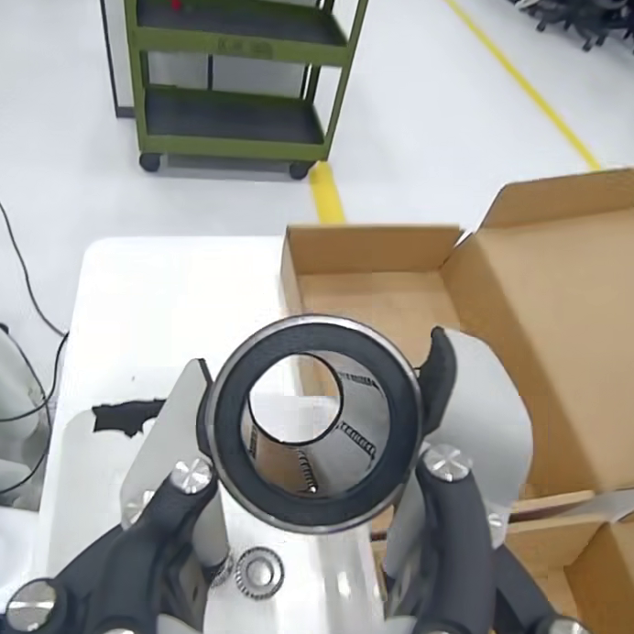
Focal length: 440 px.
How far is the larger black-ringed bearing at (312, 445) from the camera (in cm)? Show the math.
Real size ≈ 5.0 cm
Edge pixels: (312, 314), (312, 532)
Size in pixels = 532 − 314 = 218 px
Depth = focal length × real size / size in pixels = 440 × 5.0 / 218 = 10.1 cm
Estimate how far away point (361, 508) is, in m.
0.100
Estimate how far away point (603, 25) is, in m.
2.828
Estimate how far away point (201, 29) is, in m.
1.193
